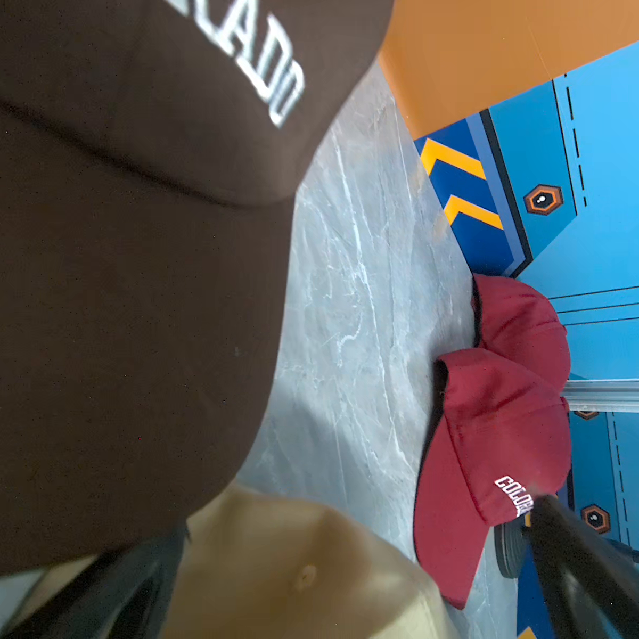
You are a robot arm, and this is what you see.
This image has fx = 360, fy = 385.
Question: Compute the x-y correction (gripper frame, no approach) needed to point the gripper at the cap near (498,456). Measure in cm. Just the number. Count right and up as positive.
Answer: [12.8, -17.3]

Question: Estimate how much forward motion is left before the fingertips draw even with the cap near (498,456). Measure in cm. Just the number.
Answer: 17.9

